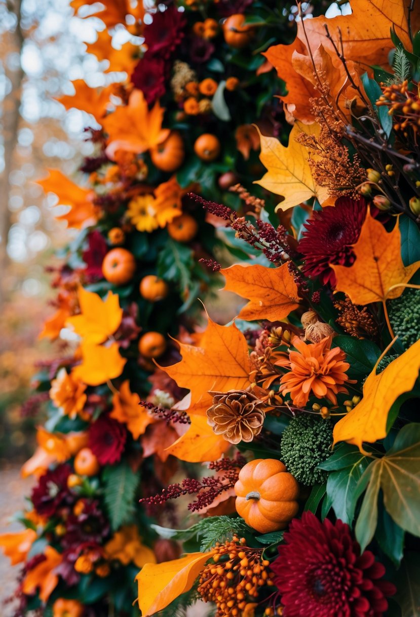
### Taking 1000 mm as the threshold, is the orange chrysanthemum at x=313, y=371 beyond it from the camera? Return a boolean.
False

### Does the orange maple leaf at x=212, y=365 fall at a range of less than 400 mm from the camera? Return a boolean.
False

### Measure how far the small orange pumpkin at x=266, y=494 and the green leaf at x=345, y=482 are from each other. Give it in millimetres.
About 82 mm

### What's the depth to the point at x=339, y=26, in millimetres?
About 660 mm

### What's the distance from my viewpoint to the burgundy chrysanthemum at x=332, y=237, in millimetres?
About 588 mm

### Looking at this photo, what's the depth of the small orange pumpkin at x=266, y=494, in millimetres?
About 576 mm

### What is the depth value of the green foliage cluster at x=306, y=447, in millimetres?
About 581 mm

